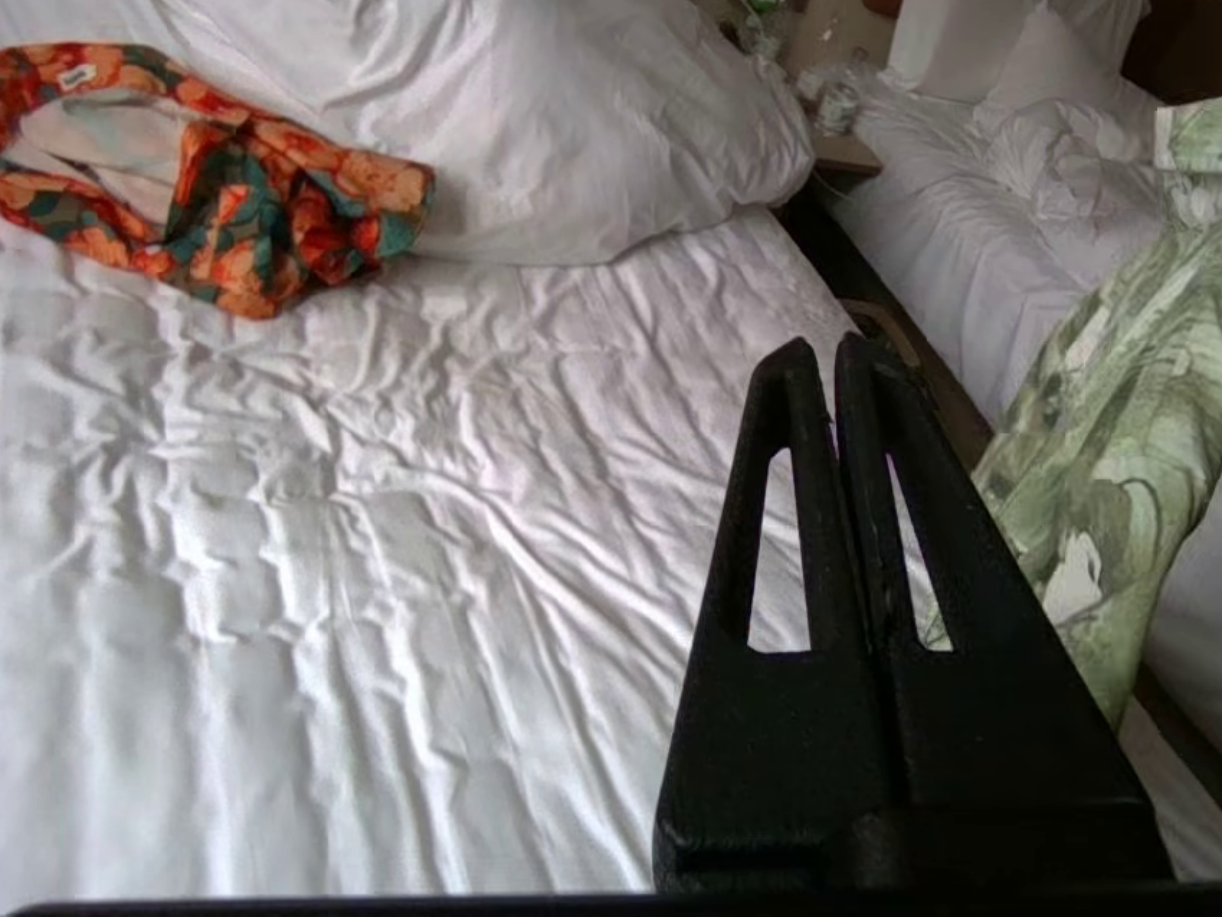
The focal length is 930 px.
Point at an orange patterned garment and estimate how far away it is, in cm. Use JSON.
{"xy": [183, 169], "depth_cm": 85.4}
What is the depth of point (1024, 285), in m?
1.687
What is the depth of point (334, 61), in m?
0.977
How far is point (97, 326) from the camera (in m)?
0.814
